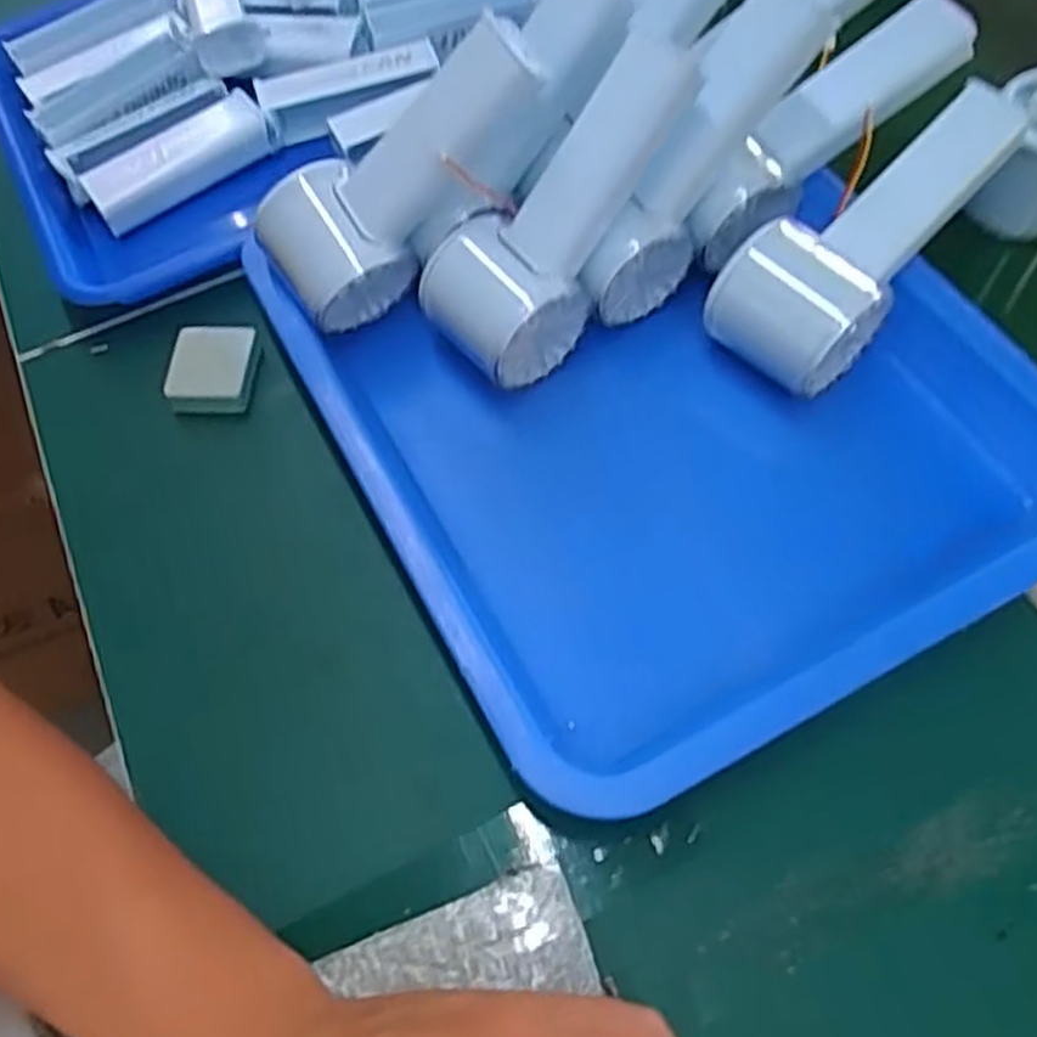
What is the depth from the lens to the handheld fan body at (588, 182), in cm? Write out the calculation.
Edge pixels: (700, 74), (455, 346)
Real size parallel to the image plane ≈ 15.5 cm
Size in pixels = √((700 − 455)² + (346 − 74)²) = 366 px
Focal length ≈ 930 px
Distance from the camera = focal length × real size ÷ size in pixels = 930 × 15.5 ÷ 366 = 39.4 cm
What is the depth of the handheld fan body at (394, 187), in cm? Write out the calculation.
Edge pixels: (286, 282), (543, 73)
Real size parallel to the image plane ≈ 14.1 cm
Size in pixels = √((543 − 286)² + (282 − 73)²) = 331 px
Distance from the camera = focal length × real size ÷ size in pixels = 930 × 14.1 ÷ 331 = 39.6 cm
